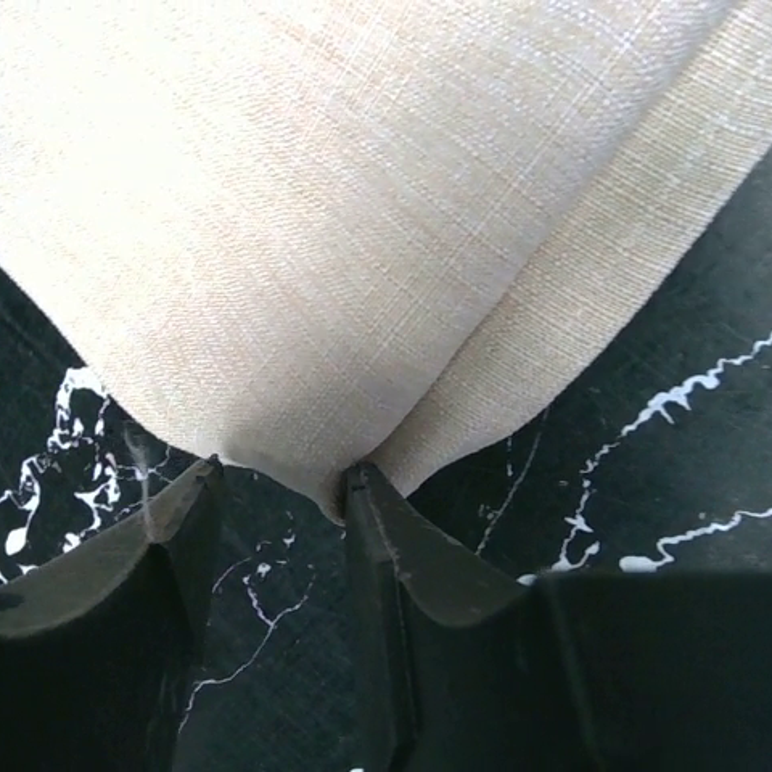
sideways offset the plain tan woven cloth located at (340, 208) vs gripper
Right by 1.3 cm.
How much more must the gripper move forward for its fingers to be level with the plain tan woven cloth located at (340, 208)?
About 3.7 cm.
